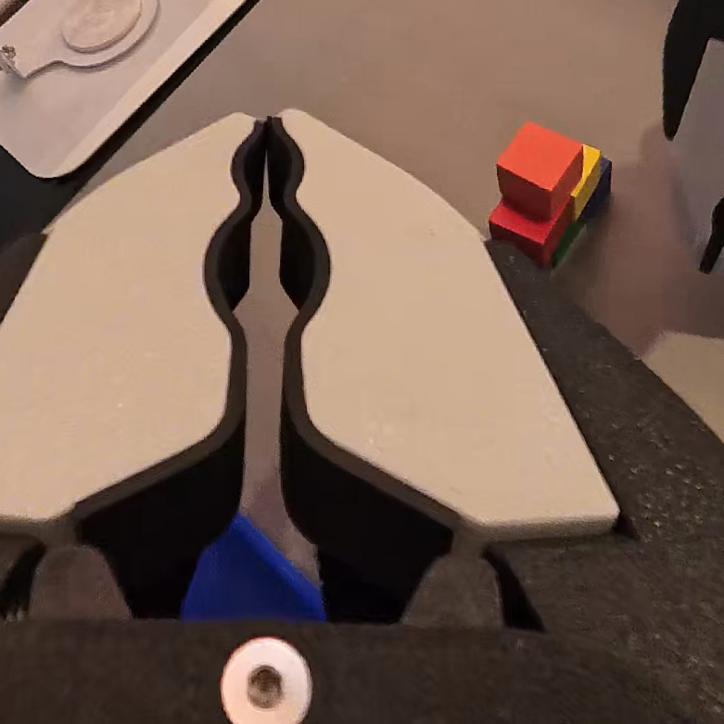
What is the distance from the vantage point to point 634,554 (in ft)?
0.23

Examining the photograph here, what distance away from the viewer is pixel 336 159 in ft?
0.35

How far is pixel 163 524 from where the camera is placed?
7.4 centimetres

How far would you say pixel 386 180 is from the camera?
106mm
